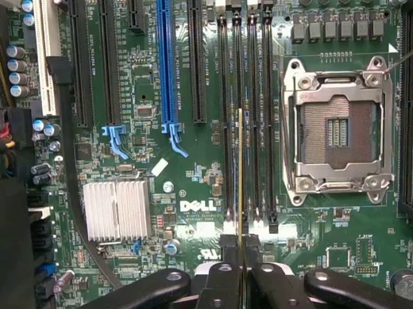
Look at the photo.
How far away from the viewer does the empty processor socket at pixel x=336, y=130 sit? Use inches. Answer in JSON. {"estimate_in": 8.4}
Find the real distance, not the image one, between the empty processor socket at pixel x=336, y=130 and the spot at pixel x=261, y=91. Use inches. Answer in JSON. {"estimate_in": 2.3}
Give an estimate of the distance between the spot at pixel x=109, y=136 and the spot at pixel x=173, y=162. Use inches. Answer in JSON. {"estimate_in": 2.0}
The spot at pixel x=354, y=166 to the spot at pixel x=46, y=291, how far? Use inches. Answer in JSON. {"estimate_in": 9.5}
Between the spot at pixel x=105, y=176 and the spot at pixel x=180, y=246, what's the distance? Use inches. Answer in JSON. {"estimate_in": 3.0}
